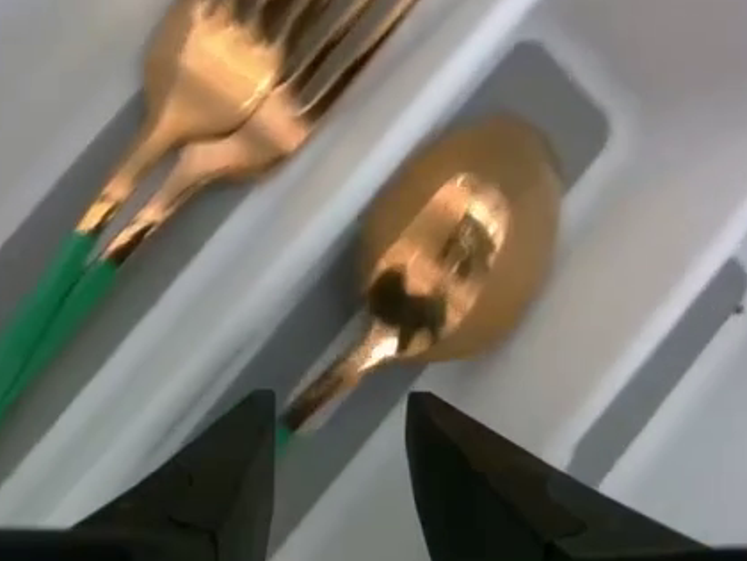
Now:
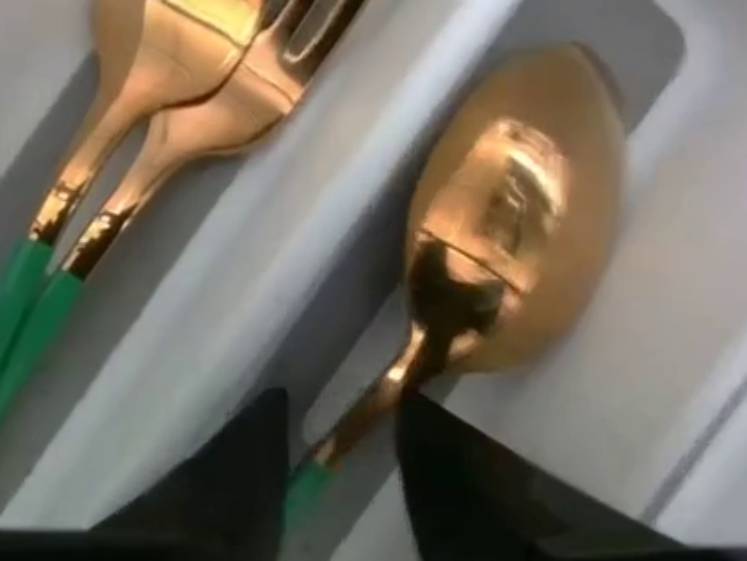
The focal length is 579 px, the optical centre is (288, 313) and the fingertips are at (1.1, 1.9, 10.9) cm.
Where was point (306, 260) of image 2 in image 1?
[296, 269]
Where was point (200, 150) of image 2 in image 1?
[217, 176]
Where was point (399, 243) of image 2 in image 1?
[365, 266]
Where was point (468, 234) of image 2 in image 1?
[425, 263]
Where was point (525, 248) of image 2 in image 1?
[473, 276]
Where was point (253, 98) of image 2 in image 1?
[263, 139]
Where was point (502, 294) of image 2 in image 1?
[448, 312]
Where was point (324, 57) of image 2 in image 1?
[324, 112]
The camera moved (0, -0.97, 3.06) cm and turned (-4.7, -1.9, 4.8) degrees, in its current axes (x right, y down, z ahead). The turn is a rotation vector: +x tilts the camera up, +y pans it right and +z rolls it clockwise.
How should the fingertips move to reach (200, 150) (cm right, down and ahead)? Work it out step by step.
Same point in image 1: (217, 176)
Lens distortion: small
Corrected for the turn = (217, 176) rotated by (4.7, 1.9, -4.8) degrees = (222, 131)
Disparity in x = 222 - 200 = 22 px
Pixels from centre = 222 - 288 = -66 px
Depth = (focal length * move right - pixels from centre * move ahead) / disparity = (579 * 0 - (-66) * 3.06) / 22 = (0 - (-201.96)) / 22 = 201.96 / 22 = 9.2 cm
Right of the camera = (x - centre x) * depth / focal length = (200 - 288) * 9.2 / 579 = -1.4 cm
Down from the camera = (y - centre y) * depth / focal length = (150 - 313) * 9.2 / 579 = -2.6 cm
Offset = (right, down, depth) - fingertips = (-1.4, -2.6, 9.2) - (1.1, 1.9, 10.9) = (-2.5, -4.5, -1.7) cm
Between the fingers? no
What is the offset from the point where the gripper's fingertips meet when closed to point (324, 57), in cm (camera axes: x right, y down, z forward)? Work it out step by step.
Same point in image 1: (324, 112)
Lens distortion: small
Corrected for the turn = (324, 112) rotated by (4.7, 1.9, -4.8) degrees = (325, 53)
Disparity in y = 53 - 57 = -4 px, too small to triangulate
Depth by eye: about 9.3 cm
Right of the camera = (x - centre x) * depth / focal length = (324 - 288) * 9.3 / 579 = 0.6 cm
Down from the camera = (y - centre y) * depth / focal length = (57 - 313) * 9.3 / 579 = -4.1 cm
Offset = (right, down, depth) - fingertips = (0.6, -4.1, 9.3) - (1.1, 1.9, 10.9) = (-0.5, -6.0, -1.6) cm
Between the fingers? no
